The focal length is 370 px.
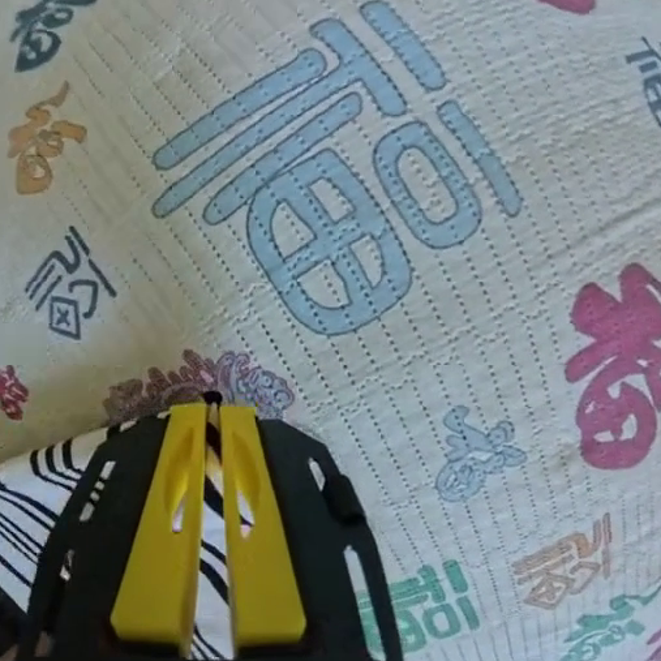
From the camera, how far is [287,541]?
6.7 centimetres

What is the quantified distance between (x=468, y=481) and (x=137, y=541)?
152 millimetres

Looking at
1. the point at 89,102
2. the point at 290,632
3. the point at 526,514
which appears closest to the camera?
the point at 290,632

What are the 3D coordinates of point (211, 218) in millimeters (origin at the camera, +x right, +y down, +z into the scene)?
(-45, -47, 143)

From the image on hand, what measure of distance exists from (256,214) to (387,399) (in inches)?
3.66

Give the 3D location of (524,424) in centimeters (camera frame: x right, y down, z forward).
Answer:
(9.1, 3.7, 15.7)

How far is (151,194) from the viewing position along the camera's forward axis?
13.9 centimetres

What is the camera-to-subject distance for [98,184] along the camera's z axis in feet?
0.45

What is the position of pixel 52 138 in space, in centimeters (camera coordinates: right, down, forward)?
(-12.1, -10.1, 13.2)

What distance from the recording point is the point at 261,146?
5.43 inches

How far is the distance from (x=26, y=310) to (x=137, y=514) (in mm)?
158

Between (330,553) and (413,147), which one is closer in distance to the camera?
(330,553)

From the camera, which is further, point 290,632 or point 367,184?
point 367,184

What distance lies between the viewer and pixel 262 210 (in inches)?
5.65

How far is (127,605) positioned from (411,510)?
14.9cm

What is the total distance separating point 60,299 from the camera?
0.487ft

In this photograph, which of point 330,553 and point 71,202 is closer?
point 330,553

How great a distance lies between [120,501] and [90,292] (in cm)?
11.9

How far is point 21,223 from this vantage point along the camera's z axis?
0.14m

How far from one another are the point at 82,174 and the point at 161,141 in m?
0.04

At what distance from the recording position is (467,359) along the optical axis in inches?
6.03

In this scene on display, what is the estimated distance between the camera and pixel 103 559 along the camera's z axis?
0.169ft

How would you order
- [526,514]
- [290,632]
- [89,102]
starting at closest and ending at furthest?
[290,632], [89,102], [526,514]
